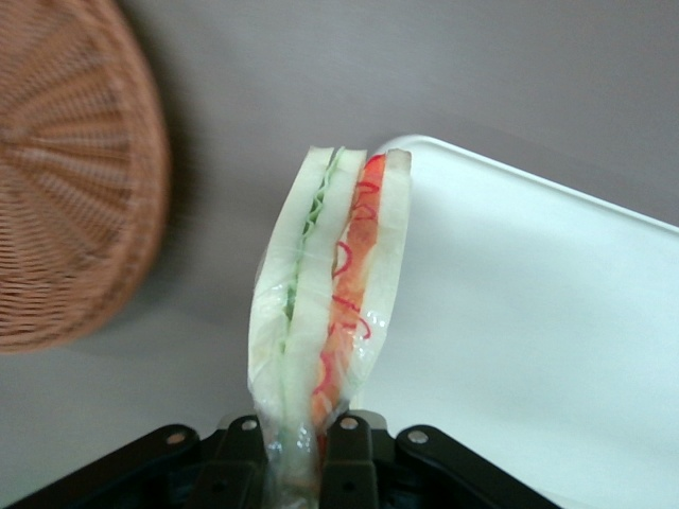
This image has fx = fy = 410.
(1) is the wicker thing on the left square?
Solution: no, it's round
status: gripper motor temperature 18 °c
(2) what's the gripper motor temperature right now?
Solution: 18 °c
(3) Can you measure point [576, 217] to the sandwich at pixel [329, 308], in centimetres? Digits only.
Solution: 23.3
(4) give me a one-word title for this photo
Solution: sandwich
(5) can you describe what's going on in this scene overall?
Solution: a black gripper is holding a wrapped sandwich with white bread and orange and green fillings. behind it on a grey surface are a round brown wicker piece on the left and a plain white tray on the right.
